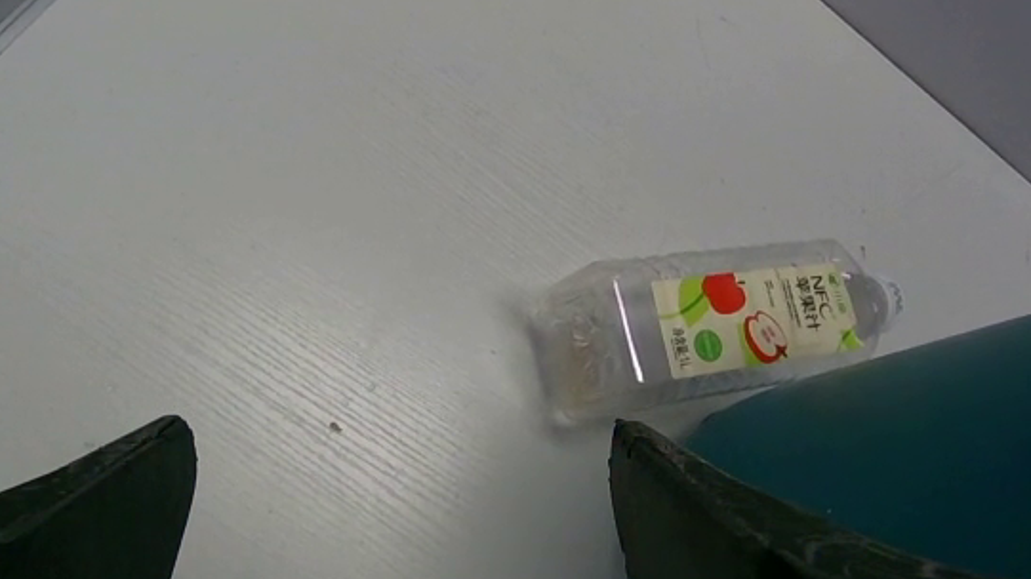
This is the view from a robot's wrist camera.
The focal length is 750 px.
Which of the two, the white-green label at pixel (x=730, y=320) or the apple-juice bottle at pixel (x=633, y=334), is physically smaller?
the white-green label
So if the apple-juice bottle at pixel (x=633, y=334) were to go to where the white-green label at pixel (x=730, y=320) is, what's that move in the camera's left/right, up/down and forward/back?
right by 0.054 m, up by 0.007 m and forward by 0.013 m
